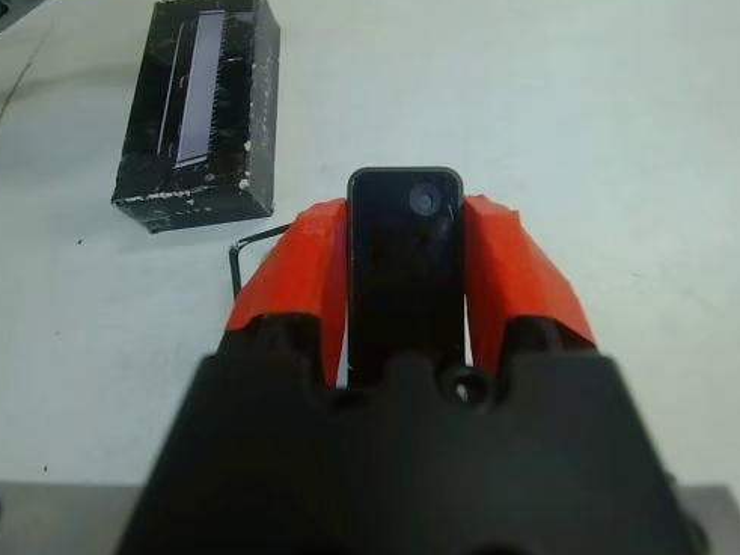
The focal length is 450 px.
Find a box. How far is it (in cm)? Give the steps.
Position in the image: (201, 131)
Edge pixels: (132, 106), (275, 112)
Size in the image = sqrt((275 - 132)**2 + (112 - 106)**2) = 143 px
Physical size ~ 5.8 cm
Distance from the camera = focal length * physical size / size in the image = 450 * 5.8 / 143 = 18.3 cm
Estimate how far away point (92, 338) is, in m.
0.17
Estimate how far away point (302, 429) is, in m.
0.05
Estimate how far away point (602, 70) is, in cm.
19.6
